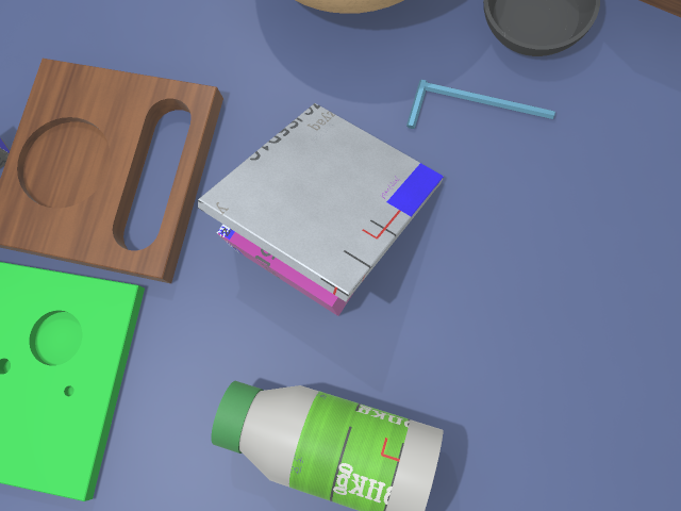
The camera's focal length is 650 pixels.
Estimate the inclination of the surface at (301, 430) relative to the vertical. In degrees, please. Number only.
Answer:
78
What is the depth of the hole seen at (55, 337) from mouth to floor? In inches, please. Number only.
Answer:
0.2
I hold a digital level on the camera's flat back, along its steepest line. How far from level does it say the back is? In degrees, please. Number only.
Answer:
14
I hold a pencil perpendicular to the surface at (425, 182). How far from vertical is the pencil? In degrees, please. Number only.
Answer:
31
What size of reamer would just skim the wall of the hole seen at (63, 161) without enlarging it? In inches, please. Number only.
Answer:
2.0
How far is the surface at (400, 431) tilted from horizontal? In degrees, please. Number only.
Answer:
48
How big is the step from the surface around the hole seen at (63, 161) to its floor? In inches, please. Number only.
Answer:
0.2
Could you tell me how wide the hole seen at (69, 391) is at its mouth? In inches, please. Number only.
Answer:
0.2
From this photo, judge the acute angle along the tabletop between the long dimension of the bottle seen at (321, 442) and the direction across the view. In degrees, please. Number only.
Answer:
17
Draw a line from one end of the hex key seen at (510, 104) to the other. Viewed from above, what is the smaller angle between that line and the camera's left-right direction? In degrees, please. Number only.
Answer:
17
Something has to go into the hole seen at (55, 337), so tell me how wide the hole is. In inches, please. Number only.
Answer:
1.1
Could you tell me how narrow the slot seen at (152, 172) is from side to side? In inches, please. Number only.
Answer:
1.0
